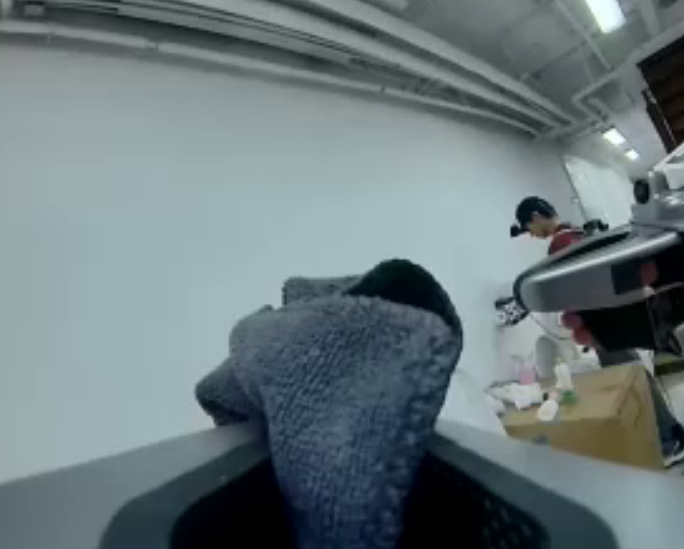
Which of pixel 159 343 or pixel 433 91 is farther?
pixel 433 91

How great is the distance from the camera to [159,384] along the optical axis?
1.078 meters

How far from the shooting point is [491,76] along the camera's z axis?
222.5 cm

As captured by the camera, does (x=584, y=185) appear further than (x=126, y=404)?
Yes

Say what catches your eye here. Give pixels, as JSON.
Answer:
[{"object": "cloth", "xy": [350, 409]}]

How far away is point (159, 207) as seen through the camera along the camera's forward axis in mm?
1217

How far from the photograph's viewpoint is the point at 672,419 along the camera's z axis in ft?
4.832

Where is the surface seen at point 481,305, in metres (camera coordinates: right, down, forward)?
(0.838, 0.197, 2.205)

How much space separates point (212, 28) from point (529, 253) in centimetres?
268.8

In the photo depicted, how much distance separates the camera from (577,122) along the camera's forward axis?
3.568 metres

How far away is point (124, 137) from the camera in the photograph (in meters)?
1.187

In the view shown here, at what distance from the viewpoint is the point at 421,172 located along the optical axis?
2.222 meters

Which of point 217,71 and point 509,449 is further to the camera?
point 217,71

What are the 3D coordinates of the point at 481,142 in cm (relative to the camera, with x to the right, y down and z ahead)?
(117.1, -109.5, 293.1)

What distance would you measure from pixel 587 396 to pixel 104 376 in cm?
170.8

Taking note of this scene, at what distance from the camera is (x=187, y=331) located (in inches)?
46.22

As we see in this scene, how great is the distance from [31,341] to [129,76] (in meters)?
1.016

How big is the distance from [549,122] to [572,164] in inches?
44.56
